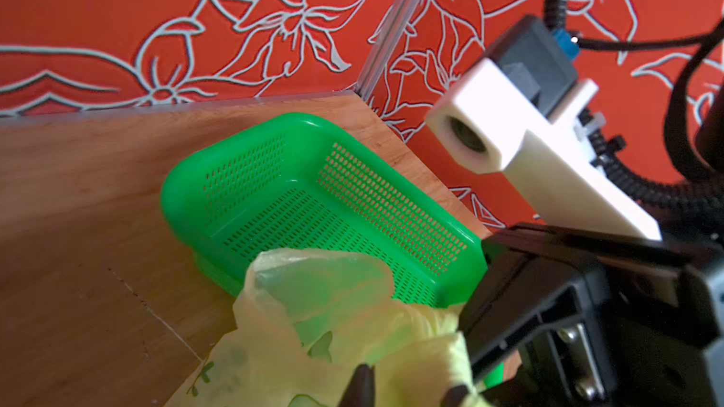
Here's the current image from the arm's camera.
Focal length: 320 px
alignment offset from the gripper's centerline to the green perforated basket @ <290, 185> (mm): 175 to the left, 112 down
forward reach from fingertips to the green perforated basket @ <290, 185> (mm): 369
